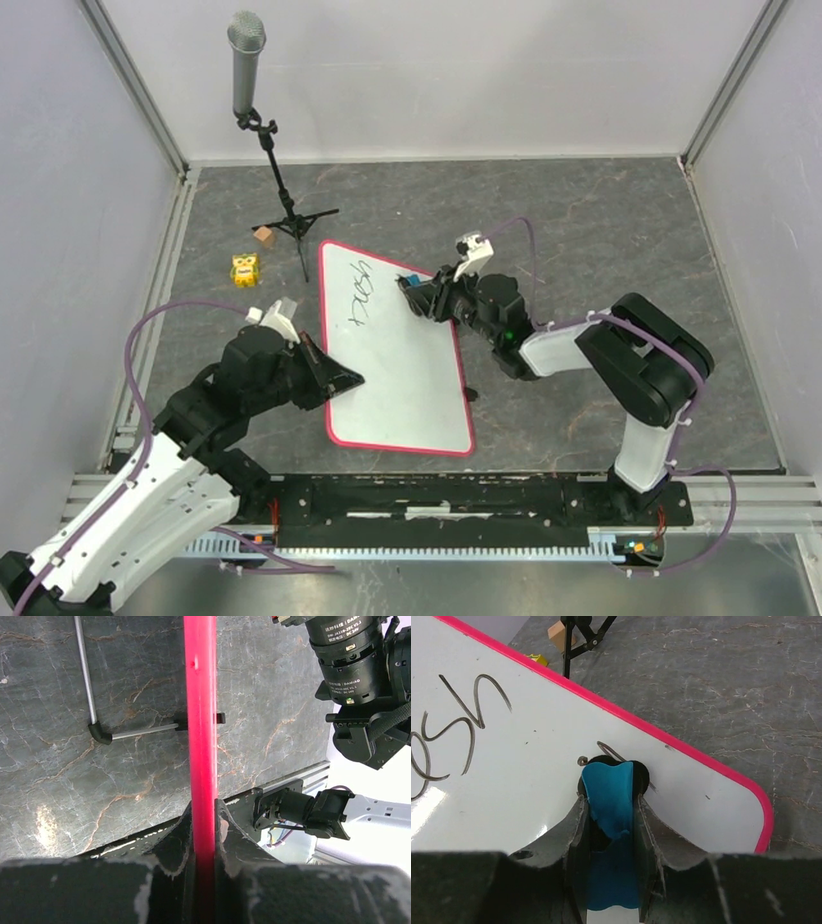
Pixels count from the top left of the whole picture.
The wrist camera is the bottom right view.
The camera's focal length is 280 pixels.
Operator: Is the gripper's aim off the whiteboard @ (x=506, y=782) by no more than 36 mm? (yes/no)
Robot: No.
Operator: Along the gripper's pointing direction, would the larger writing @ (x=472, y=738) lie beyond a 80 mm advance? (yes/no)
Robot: No.
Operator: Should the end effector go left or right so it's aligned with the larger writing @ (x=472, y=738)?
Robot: left
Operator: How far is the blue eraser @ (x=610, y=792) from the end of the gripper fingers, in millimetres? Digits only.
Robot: 15
